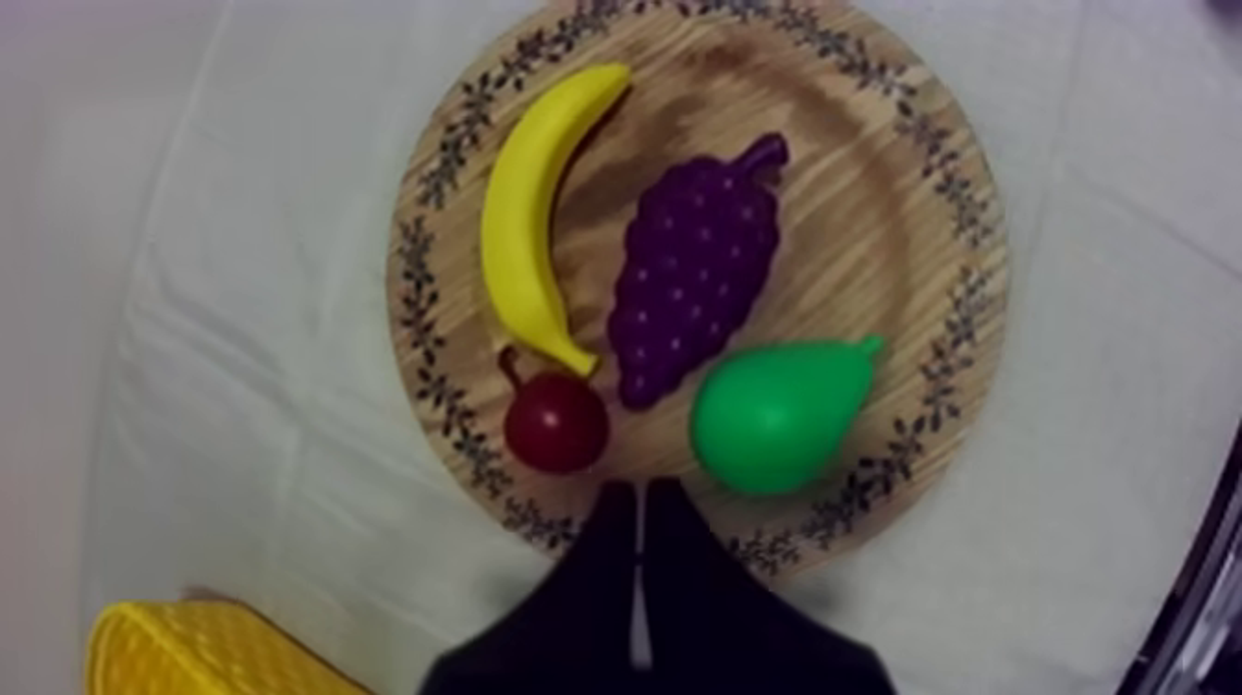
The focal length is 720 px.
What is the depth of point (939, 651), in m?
0.329
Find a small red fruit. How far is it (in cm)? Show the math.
Position in the image: (559, 413)
Endpoints: (524, 462), (565, 374)
Size in pixels = sqrt((565 - 524)^2 + (462 - 374)^2) = 97 px
Actual size: about 4.6 cm
Depth = focal length * actual size / size in pixels = 720 * 4.6 / 97 = 34.1 cm
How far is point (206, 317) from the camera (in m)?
0.438
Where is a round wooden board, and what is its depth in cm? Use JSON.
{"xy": [753, 65], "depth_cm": 34.1}
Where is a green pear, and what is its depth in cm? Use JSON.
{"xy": [782, 394], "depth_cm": 29.1}
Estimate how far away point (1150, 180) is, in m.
0.295
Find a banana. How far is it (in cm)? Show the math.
Position in the image: (553, 126)
Endpoints: (533, 348), (563, 80)
Size in pixels = sqrt((563 - 533)^2 + (348 - 80)^2) = 270 px
Actual size: about 13.5 cm
Depth = focal length * actual size / size in pixels = 720 * 13.5 / 270 = 36.0 cm
